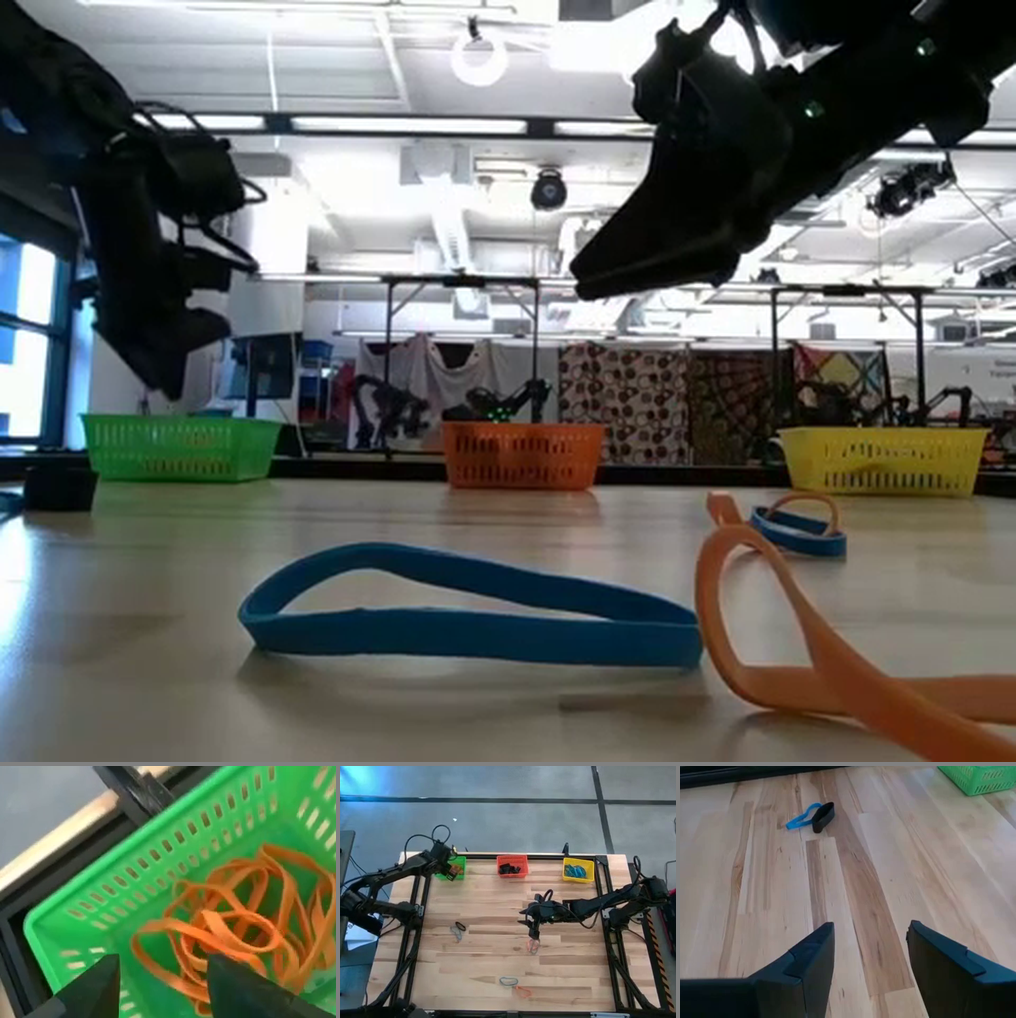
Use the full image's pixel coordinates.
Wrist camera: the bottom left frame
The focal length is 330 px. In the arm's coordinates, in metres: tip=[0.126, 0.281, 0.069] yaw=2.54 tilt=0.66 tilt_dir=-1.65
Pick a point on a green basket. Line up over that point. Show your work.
Green basket: pixel (320, 787)
Spot straight below the gripper: (200, 974)
Error right in the picture ≈ 0.057 m
Error up in the picture ≈ 0.077 m
Picture right, in the arm's axes = (cos(yaw), sin(yaw)) = (cos(2.54), sin(2.54)) = (-0.824, 0.566)
Picture up, in the arm's axes = (-sin(yaw), cos(yaw)) = (-0.566, -0.824)
Move = error right × picture right + error up × picture up = 0.057 × (-0.824, 0.566) + 0.077 × (-0.566, -0.824) = (-0.091, -0.031) m
Goal = tip + move = (0.126, 0.281) + (-0.091, -0.031) = (0.035, 0.250) m
Length of the move = √((-0.091)² + (-0.031)²) = 0.096 m
Lined up before the move (within 0.02 m)? 0.096 ≥ 0.02, so no
